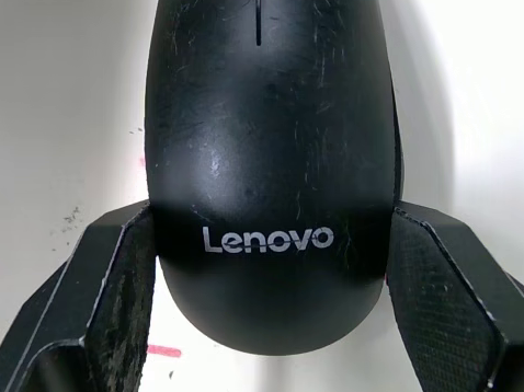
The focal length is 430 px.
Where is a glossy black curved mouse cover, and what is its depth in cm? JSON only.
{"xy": [272, 149], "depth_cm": 8.5}
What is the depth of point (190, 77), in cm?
9.3
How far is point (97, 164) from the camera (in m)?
0.131
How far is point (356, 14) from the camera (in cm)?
9.5
